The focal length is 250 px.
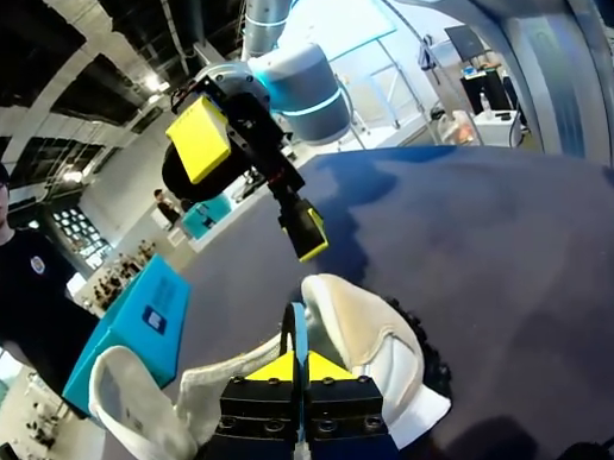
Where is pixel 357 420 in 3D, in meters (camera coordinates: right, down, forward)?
(0.017, 0.060, 0.062)

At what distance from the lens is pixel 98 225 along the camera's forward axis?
602.0 cm

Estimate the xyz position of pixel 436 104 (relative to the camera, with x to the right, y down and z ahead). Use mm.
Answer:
(1806, -1830, 2904)

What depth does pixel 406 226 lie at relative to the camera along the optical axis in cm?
30.3

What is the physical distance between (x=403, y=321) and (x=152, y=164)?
8.03m

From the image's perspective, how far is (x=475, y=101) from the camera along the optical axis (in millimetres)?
1710

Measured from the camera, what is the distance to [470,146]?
355 millimetres

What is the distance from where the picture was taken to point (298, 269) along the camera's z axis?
14.99 inches

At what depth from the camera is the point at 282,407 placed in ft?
0.22

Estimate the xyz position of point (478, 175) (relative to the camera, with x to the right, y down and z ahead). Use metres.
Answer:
(0.238, -0.083, 0.286)

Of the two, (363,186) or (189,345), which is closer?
(189,345)

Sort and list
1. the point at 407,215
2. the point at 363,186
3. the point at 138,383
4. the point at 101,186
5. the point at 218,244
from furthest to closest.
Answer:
1. the point at 101,186
2. the point at 218,244
3. the point at 363,186
4. the point at 407,215
5. the point at 138,383

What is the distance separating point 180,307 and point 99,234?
8440mm

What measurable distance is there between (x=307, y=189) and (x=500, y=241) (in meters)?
0.54

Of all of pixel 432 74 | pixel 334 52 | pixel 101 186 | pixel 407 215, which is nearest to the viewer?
pixel 407 215

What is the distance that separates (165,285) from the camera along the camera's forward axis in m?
0.54

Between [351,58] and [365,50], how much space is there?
0.858 feet

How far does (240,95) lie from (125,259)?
8489 millimetres

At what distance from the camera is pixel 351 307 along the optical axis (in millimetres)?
108

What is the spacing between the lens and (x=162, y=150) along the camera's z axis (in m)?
6.35

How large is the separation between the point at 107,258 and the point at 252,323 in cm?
873.5

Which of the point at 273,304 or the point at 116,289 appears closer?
the point at 273,304

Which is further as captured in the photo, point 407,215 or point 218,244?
point 218,244
